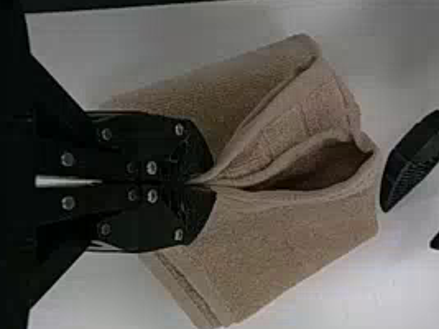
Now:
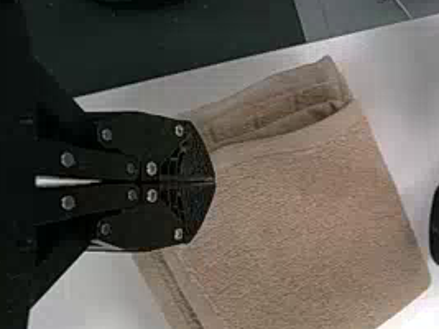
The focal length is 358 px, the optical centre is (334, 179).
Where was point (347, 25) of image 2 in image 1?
out of view
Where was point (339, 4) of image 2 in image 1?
out of view
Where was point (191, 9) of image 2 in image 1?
out of view
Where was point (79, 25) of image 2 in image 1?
out of view
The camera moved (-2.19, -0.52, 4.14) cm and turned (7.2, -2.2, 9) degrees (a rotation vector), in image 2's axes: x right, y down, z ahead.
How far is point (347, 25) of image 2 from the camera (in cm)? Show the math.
Match in image 1: out of view, so can't triangulate
Depth ~ 123.8 cm
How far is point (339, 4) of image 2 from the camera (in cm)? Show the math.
Match in image 1: out of view, so can't triangulate
Depth ~ 122.5 cm
